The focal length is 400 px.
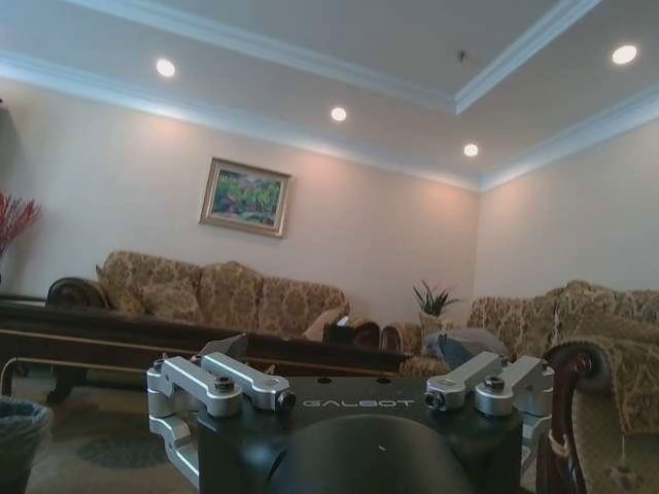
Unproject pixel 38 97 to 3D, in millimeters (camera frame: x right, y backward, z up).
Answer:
(-2509, -3505, 1342)

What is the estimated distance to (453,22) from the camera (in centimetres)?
262.3

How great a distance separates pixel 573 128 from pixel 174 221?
358.9 cm

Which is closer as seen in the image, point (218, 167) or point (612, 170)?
point (612, 170)

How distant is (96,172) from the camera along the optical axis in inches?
139.42

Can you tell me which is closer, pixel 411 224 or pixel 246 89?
pixel 246 89

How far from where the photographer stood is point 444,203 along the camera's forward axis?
14.734 ft

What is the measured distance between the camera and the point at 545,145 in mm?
3732

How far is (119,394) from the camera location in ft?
7.96

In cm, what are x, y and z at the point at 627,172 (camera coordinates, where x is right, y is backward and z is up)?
(226.3, -297.2, 57.8)

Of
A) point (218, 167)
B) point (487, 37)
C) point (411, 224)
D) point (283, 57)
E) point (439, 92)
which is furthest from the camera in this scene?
point (411, 224)

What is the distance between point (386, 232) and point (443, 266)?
0.74 m

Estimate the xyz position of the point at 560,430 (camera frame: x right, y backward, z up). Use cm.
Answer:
(86.1, -145.1, -66.0)

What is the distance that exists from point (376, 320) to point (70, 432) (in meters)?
2.80

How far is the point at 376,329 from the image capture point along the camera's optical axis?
9.807 ft

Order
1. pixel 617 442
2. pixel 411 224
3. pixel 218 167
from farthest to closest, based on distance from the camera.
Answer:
pixel 411 224, pixel 218 167, pixel 617 442

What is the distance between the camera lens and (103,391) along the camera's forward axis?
245.7cm

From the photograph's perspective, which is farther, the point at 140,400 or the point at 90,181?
the point at 90,181

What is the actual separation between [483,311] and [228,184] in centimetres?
250.8

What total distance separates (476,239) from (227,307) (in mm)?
2848

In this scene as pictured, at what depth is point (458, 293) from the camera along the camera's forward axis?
435.6 centimetres

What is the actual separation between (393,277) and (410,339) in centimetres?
145.9

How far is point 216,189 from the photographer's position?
380.1cm
